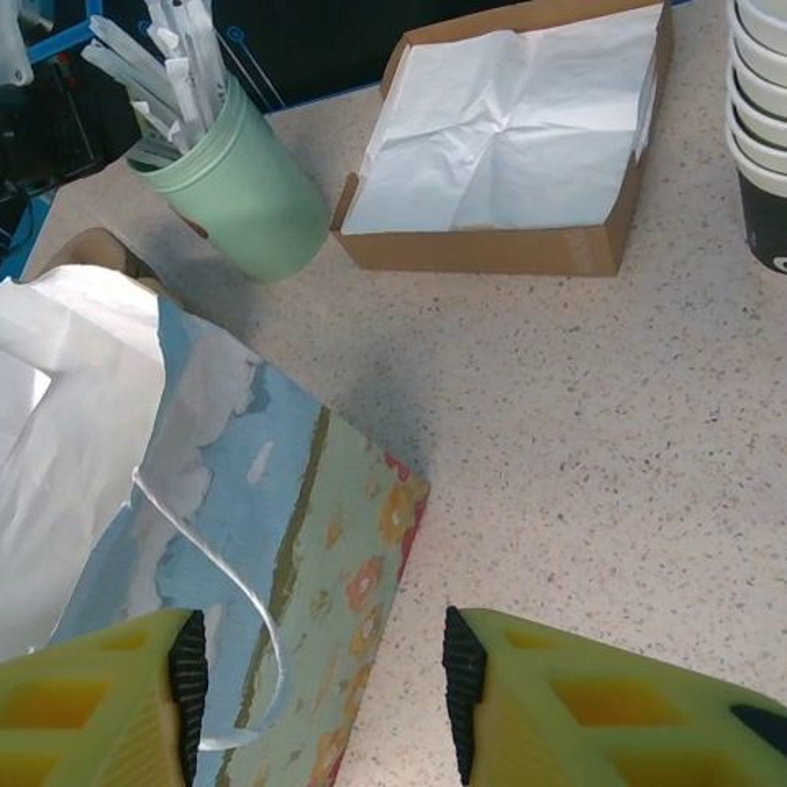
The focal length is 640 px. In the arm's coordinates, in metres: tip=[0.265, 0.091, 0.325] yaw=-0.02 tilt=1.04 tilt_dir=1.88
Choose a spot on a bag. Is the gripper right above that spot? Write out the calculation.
Bag: at (112, 427)
Going straight down, the gripper lands at: (611, 713)
Error right in the image ≈ -0.217 m
Error up in the image ≈ 0.149 m
Image right, in the arm's axes = (cos(yaw), sin(yaw)) = (cos(-0.02), sin(-0.02)) = (1.000, -0.020)
Image up, in the arm's axes = (-sin(yaw), cos(yaw)) = (0.020, 1.000)
Move = error right · image right + error up · image up = -0.217 · (1.000, -0.020) + 0.149 · (0.020, 1.000) = (-0.214, 0.153) m
New position = tip + move = (0.265, 0.091) + (-0.214, 0.153) = (0.051, 0.244) m
Distance to move = √((-0.214)² + 0.153²) = 0.263 m
Lined up (within 0.02 m)? 0.263 ≥ 0.02, so no
